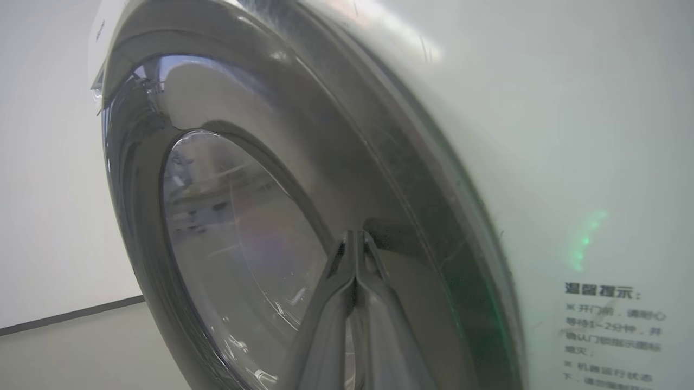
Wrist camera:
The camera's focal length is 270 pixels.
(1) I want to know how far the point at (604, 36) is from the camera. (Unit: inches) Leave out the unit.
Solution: 2.4
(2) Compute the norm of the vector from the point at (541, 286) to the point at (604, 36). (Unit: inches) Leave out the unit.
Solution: 2.7
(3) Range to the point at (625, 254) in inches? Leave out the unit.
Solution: 2.7
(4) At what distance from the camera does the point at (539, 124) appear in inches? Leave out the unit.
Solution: 2.9
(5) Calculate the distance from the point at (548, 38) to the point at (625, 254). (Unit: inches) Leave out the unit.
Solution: 2.4
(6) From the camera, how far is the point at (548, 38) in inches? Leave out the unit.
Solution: 2.6
